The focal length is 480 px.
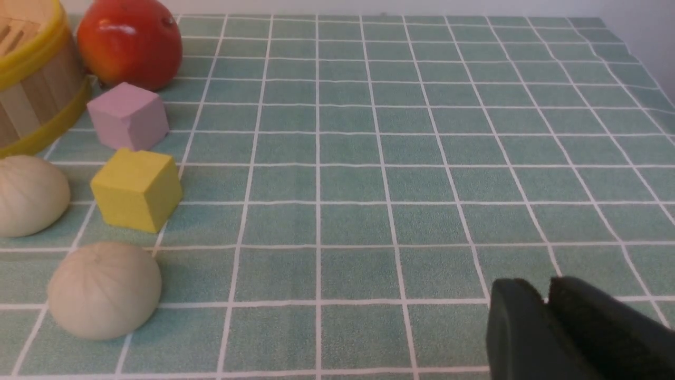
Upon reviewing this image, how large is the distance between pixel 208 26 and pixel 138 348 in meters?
0.36

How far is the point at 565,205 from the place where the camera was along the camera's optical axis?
0.33 metres

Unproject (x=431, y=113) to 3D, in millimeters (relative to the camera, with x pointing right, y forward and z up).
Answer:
(69, 396, 70)

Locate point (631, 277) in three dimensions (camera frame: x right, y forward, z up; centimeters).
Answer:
(16.8, 28.4, -4.7)

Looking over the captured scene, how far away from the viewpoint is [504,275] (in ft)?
0.93

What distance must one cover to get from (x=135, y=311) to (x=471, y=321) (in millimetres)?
172

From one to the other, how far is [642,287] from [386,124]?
0.21 metres

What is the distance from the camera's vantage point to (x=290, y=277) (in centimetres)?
27.7

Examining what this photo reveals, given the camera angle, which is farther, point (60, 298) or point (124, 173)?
point (124, 173)

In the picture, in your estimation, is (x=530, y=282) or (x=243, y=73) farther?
(x=243, y=73)

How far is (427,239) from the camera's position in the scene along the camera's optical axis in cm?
30.2

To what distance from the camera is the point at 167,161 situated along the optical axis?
287mm

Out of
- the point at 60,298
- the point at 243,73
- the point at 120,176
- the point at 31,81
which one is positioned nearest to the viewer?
the point at 60,298

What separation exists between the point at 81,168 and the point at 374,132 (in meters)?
0.21

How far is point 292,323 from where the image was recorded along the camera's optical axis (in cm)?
25.6

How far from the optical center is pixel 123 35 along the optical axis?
0.35 metres

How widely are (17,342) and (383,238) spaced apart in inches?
7.99

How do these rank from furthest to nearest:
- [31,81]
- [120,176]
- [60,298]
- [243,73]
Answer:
[243,73] → [31,81] → [120,176] → [60,298]

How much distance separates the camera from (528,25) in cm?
51.1

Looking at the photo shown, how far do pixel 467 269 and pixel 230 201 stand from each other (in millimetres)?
158

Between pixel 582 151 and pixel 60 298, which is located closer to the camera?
pixel 60 298

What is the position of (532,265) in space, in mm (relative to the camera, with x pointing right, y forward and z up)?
(111, 289, -40)

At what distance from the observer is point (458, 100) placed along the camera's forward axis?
16.15 inches
